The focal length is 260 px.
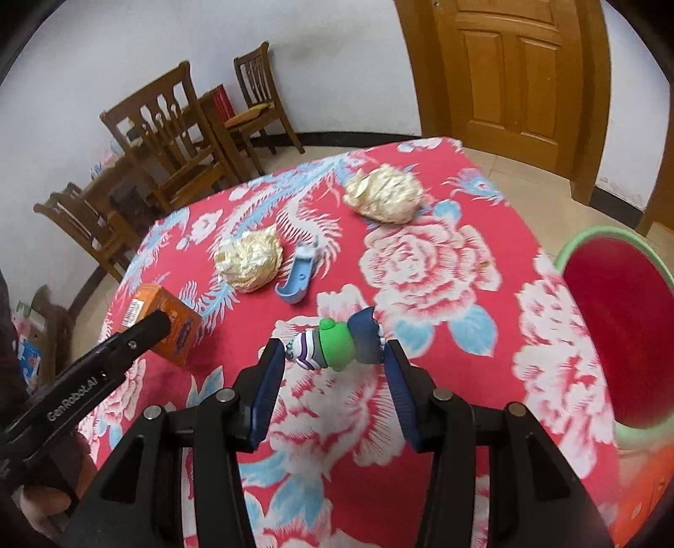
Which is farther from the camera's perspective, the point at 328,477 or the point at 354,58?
the point at 354,58

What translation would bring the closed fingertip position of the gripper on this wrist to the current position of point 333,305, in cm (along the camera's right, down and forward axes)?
(-0.2, -1.6, 7.1)

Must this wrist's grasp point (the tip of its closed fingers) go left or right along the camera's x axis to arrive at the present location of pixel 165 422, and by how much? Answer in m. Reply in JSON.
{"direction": "left", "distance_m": 0.055}

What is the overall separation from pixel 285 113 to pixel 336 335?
204.1cm

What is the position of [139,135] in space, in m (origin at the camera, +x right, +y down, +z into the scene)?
(-0.841, -0.616, 0.745)

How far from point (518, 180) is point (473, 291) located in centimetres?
128.7

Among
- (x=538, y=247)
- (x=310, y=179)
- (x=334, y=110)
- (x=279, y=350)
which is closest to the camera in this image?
(x=279, y=350)

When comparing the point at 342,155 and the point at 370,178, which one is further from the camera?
the point at 342,155

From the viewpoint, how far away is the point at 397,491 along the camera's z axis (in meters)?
0.108

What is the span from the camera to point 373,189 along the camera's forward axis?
21.0 centimetres

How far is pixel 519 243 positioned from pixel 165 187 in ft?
3.933

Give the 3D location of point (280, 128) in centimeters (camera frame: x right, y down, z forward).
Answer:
(-42.9, -119.6, 178.2)

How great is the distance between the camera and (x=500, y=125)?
1024 millimetres

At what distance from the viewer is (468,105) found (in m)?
1.058

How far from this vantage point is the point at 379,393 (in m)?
0.150

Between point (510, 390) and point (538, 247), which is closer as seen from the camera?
point (510, 390)

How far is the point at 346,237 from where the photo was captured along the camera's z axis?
245 millimetres

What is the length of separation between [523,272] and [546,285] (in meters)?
0.023

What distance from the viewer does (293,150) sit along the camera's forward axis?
187.2 centimetres

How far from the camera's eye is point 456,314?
0.167 m

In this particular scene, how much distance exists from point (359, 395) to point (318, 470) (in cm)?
5.7

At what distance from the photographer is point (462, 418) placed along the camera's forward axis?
0.205 ft

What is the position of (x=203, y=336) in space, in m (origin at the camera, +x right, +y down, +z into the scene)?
(-0.124, 0.053, 0.217)

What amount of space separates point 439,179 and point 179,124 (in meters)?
1.073

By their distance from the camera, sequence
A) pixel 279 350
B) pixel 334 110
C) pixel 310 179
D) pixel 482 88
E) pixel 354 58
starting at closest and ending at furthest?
pixel 279 350
pixel 310 179
pixel 482 88
pixel 354 58
pixel 334 110

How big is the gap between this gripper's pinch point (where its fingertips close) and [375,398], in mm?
49

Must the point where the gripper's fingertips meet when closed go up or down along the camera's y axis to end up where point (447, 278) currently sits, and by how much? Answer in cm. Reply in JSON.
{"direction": "up", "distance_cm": 3.8}
